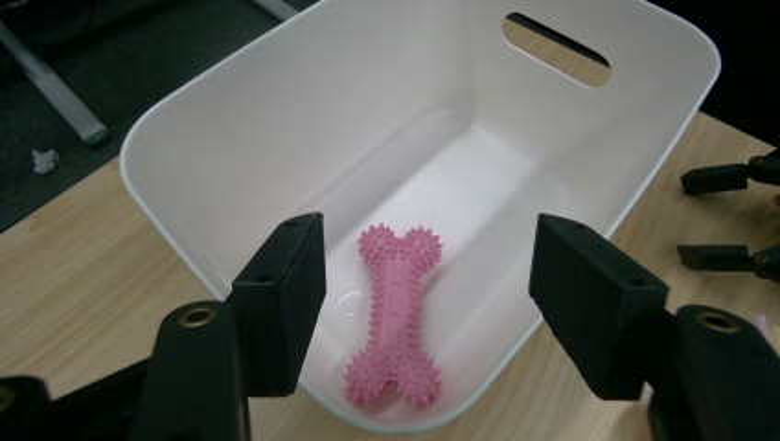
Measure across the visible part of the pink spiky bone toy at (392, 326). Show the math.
Physical size ≈ 10.2 cm
Endpoints: (392, 390), (394, 232)
Size in pixels = √((394 - 392)² + (390 - 232)²) = 158 px
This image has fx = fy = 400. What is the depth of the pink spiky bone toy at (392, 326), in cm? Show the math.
Distance from the camera = focal length × physical size / size in pixels = 400 × 10.2 / 158 = 25.8 cm
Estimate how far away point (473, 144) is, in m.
0.349
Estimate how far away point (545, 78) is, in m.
0.287
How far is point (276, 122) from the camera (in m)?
0.240
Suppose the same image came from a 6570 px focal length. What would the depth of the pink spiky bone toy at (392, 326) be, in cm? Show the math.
Distance from the camera = focal length × physical size / size in pixels = 6570 × 10.2 / 158 = 424.1 cm
